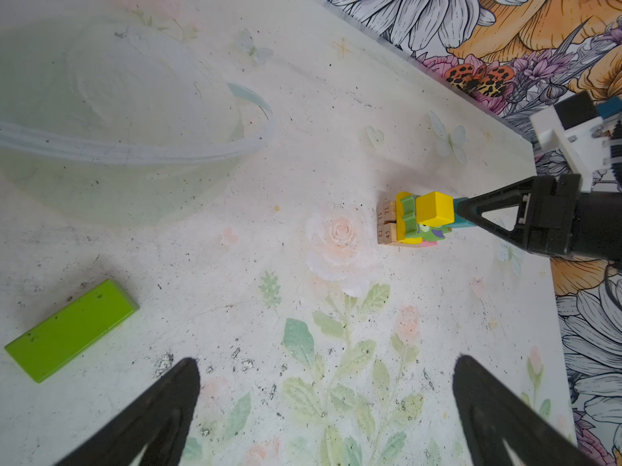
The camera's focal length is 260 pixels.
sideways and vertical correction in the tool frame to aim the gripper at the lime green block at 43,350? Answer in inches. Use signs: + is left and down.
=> (7.1, 2.2)
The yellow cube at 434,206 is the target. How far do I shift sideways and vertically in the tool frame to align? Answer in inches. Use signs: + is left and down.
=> (-4.8, 1.0)
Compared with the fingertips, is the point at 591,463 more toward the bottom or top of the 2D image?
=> bottom
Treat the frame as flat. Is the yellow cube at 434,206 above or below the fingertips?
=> above
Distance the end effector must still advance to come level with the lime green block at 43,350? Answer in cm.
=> 5.7
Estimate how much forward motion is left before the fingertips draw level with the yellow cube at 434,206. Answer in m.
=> 0.207
